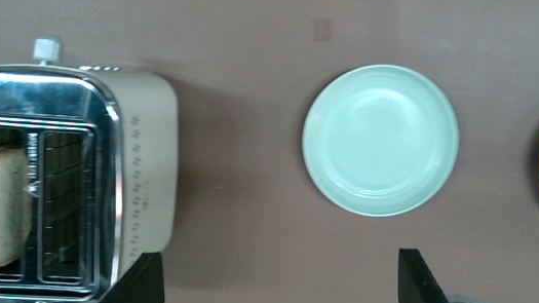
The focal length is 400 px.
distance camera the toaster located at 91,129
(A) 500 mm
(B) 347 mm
B
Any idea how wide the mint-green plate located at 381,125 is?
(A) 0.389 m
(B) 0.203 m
B
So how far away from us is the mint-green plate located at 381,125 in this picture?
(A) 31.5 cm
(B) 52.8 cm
B
